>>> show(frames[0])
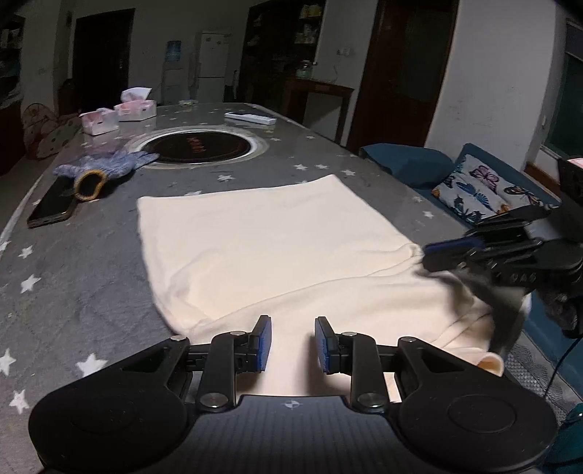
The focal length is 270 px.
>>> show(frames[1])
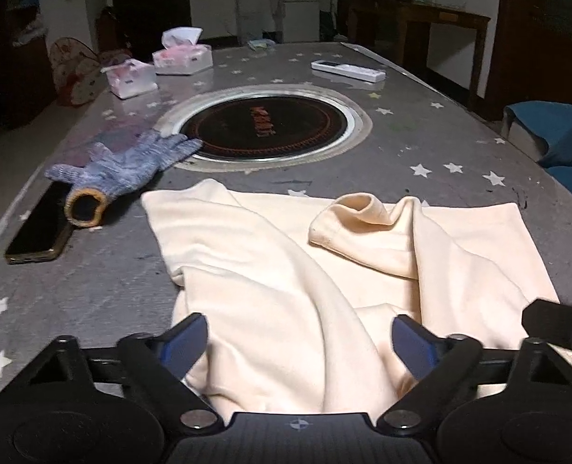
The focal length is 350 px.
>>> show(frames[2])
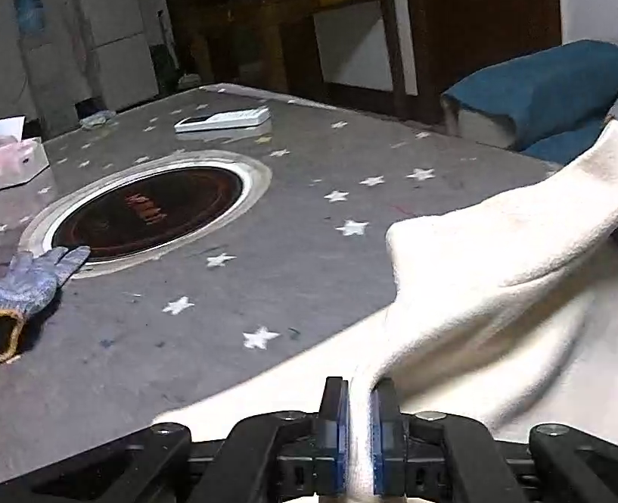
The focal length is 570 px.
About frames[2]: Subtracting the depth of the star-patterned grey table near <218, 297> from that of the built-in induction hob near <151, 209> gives 20.9cm.
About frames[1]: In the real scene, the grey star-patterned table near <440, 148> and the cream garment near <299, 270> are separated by 28.8cm, point to point.
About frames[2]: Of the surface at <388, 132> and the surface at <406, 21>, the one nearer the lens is the surface at <388, 132>.
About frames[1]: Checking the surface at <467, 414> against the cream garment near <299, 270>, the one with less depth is the surface at <467, 414>.
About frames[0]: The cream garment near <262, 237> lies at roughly 27.2cm from the camera.
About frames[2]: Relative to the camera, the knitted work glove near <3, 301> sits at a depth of 42.7cm.
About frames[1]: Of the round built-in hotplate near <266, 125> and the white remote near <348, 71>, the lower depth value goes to the round built-in hotplate.
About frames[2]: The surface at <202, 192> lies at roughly 66.0cm from the camera.
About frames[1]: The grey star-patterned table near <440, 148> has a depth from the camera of 40.2cm.
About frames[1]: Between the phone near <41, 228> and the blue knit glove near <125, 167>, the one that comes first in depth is the phone.
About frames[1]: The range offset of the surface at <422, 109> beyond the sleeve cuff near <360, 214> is 25.4cm.
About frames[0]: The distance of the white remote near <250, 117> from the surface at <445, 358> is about 79.4cm.
